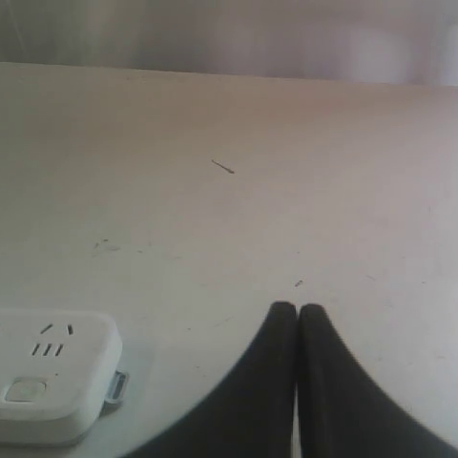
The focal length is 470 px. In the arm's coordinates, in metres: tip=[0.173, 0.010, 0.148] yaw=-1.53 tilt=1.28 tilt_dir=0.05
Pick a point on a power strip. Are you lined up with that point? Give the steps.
Power strip: pixel (51, 368)
Where the gripper would land if it went straight down: below the picture
Offset right in the picture: about -0.122 m
Offset up in the picture: about 0.065 m
Picture right, in the arm's axes = (cos(yaw), sin(yaw)) = (cos(-1.53), sin(-1.53)) = (0.041, -0.999)
Picture up, in the arm's axes = (-sin(yaw), cos(yaw)) = (0.999, 0.041)
Move = offset right * picture right + offset up * picture up = -0.122 * (0.041, -0.999) + 0.065 * (0.999, 0.041) = (0.060, 0.125) m
Goal = tip + move = (0.173, 0.010) + (0.060, 0.125) = (0.233, 0.135) m
Length of the move = sqrt(0.060^2 + 0.125^2) = 0.139 m
Lined up (within 0.02 m)? 0.139 >= 0.02, so no
